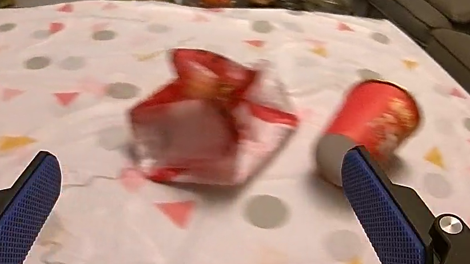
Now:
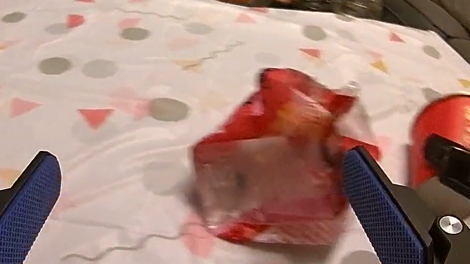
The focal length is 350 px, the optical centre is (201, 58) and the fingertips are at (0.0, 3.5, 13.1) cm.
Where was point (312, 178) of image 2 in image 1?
[221, 133]
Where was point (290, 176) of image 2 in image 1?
[202, 131]
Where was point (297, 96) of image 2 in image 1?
[201, 68]
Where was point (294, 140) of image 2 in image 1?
[207, 104]
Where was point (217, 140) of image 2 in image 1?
[146, 105]
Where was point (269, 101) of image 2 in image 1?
[180, 73]
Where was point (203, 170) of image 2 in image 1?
[138, 128]
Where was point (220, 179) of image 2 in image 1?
[149, 134]
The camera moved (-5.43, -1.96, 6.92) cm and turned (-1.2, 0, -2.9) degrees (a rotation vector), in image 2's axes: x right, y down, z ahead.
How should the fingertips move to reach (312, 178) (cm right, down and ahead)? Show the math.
In image 1: (221, 133)
Lens distortion: too large to triangulate
Estimated depth ≈ 16.7 cm
Right of the camera ≈ 5.8 cm
Down from the camera ≈ 6.2 cm
From the fingertips = (right, down, depth) - fingertips = (5.8, 6.2, 16.7) - (0.0, 3.5, 13.1) = (5.8, 2.7, 3.6) cm
Would closing now pinch that exact spot? no
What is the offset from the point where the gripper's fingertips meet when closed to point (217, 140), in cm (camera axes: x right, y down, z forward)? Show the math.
In image 1: (146, 105)
Lens distortion: small
Corrected for the turn = (146, 105) rotated by (1.2, 0, 2.9) degrees = (144, 95)
Parallax in x = 144 - 217 = -73 px
Pixels from centre = 144 - 201 = -57 px
Depth = (focal length × move right - pixels from centre × move ahead) / parallax = (350 × (-5.43) - (-57) × 6.92) / (-73) = (-1900.5 - (-394.44)) / (-73) = -1506.06 / (-73) = 20.6 cm
Right of the camera = (x - centre x) × depth / focal length = (217 - 201) × 20.6 / 350 = 0.9 cm
Down from the camera = (y - centre y) × depth / focal length = (140 - 58) × 20.6 / 350 = 4.8 cm
From the fingertips = (right, down, depth) - fingertips = (0.9, 4.8, 20.6) - (0.0, 3.5, 13.1) = (0.9, 1.3, 7.5) cm
Would closing now pinch that exact spot? no
